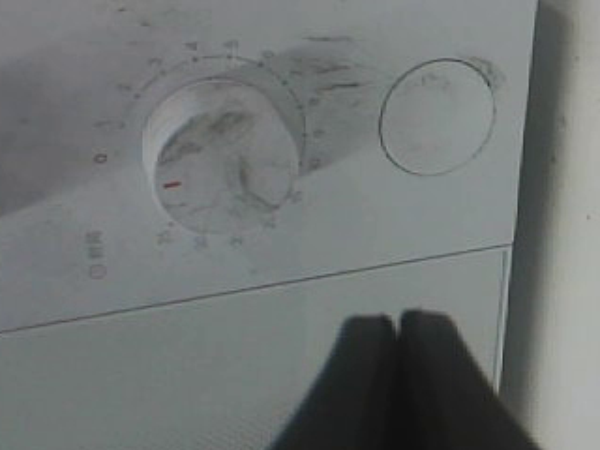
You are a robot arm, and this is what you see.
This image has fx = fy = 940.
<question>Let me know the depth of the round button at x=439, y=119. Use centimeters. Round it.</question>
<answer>26 centimeters.</answer>
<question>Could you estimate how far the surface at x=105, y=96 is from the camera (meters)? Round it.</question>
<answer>0.23 meters.</answer>
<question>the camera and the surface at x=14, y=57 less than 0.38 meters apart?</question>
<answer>Yes.</answer>
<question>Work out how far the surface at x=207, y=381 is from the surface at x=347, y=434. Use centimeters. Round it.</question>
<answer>20 centimeters.</answer>
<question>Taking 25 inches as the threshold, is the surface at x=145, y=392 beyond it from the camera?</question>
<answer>No.</answer>
